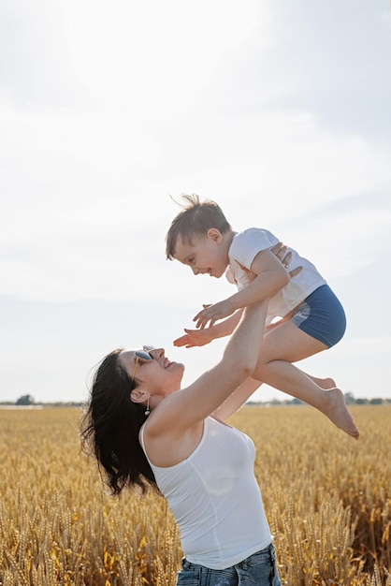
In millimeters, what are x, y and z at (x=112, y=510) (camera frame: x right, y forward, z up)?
(-540, 4520, -1418)

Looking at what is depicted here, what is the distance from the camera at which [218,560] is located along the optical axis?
2.52 m

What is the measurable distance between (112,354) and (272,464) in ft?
21.9

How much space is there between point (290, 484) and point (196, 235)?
13.4 feet

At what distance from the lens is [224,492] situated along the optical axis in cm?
256

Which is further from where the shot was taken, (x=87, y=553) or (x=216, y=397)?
(x=87, y=553)

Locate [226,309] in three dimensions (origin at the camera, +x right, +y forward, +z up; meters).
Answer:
(0.13, 2.94, -0.07)

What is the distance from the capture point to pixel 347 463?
28.9ft

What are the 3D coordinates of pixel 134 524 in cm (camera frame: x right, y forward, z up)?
(-42, 479, -160)

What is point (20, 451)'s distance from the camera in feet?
38.1

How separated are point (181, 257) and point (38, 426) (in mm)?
20018

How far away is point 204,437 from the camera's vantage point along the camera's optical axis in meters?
2.62

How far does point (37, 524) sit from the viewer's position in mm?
4590

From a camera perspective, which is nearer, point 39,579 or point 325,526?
point 39,579

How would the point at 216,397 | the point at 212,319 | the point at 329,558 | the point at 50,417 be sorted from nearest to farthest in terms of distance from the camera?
the point at 216,397, the point at 212,319, the point at 329,558, the point at 50,417

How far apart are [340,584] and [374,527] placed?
324cm

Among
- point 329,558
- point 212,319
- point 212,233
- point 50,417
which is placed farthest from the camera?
point 50,417

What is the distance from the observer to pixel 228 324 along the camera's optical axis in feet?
11.3

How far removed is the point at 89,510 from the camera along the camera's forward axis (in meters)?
4.88

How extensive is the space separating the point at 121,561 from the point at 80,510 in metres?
1.82

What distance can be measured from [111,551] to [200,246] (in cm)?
215

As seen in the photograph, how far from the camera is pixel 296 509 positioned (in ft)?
17.4
